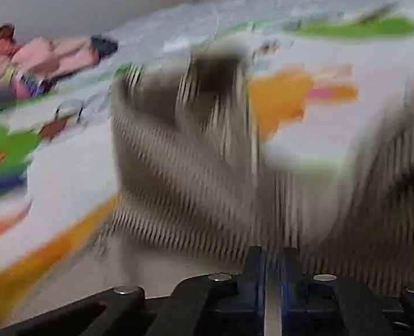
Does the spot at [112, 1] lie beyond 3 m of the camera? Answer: no
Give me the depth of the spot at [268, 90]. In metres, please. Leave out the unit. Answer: 0.512
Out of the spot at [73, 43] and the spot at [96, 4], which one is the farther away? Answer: spot at [96, 4]
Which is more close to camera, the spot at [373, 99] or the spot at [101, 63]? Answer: spot at [373, 99]
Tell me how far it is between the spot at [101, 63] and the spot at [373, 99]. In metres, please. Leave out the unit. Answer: 0.838
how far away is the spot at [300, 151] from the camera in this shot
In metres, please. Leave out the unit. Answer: 0.374
